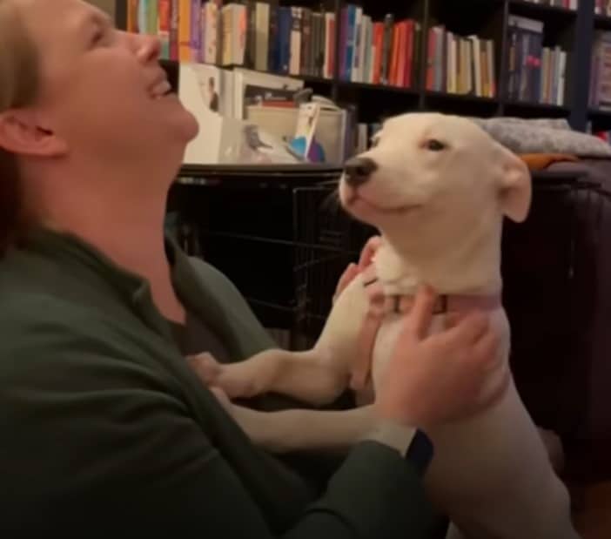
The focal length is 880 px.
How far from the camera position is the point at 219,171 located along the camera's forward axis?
1.94m

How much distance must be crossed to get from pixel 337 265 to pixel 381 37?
2024 millimetres

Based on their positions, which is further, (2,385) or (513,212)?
(513,212)

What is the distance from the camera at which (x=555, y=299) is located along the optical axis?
1.84 m

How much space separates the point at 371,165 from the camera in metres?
1.15

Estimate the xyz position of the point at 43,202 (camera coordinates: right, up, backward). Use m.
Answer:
(-0.28, 0.07, -0.93)

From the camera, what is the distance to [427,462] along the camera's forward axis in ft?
2.93

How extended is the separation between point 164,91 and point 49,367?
0.43 m

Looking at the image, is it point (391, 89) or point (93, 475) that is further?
point (391, 89)

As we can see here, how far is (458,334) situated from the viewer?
3.51 feet

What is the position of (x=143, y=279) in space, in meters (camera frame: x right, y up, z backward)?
(-0.16, -0.01, -0.87)

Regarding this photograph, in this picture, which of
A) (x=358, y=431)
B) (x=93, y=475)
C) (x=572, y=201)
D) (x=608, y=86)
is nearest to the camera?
(x=93, y=475)

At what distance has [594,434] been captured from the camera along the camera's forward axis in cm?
189

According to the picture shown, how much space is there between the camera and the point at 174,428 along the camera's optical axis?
74 centimetres

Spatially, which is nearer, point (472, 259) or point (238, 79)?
point (472, 259)

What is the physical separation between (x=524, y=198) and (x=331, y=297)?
0.56 m

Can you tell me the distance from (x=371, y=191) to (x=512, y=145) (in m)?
1.18

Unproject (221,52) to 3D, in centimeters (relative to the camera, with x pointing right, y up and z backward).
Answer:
(-29, 75, -304)

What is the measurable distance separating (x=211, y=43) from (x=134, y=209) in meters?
2.14

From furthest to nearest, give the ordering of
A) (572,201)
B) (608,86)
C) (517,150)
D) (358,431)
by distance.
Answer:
(608,86) → (517,150) → (572,201) → (358,431)

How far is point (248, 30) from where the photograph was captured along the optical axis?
3.06m

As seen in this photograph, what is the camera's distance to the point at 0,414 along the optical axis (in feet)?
2.23

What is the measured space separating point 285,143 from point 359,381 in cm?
133
